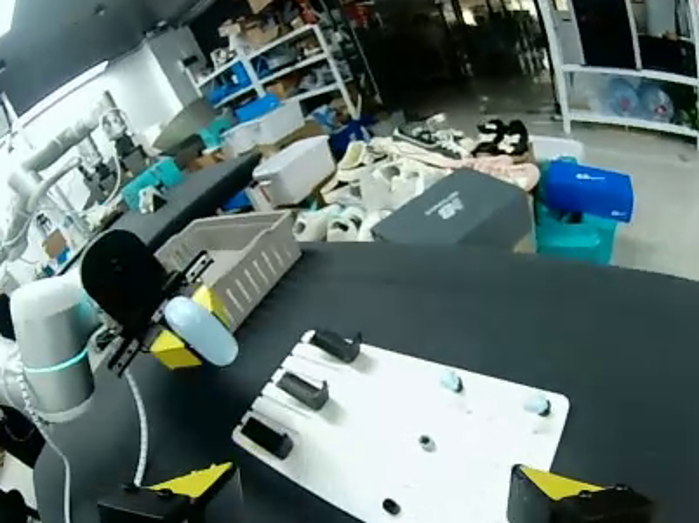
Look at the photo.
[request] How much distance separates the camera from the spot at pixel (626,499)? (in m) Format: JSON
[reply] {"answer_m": 0.05}
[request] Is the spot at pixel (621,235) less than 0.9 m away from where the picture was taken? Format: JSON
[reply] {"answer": false}
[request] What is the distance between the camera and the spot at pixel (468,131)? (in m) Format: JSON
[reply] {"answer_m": 2.99}
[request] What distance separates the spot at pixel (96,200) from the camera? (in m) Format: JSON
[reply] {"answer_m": 3.40}
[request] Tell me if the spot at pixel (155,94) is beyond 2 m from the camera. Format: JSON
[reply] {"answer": true}
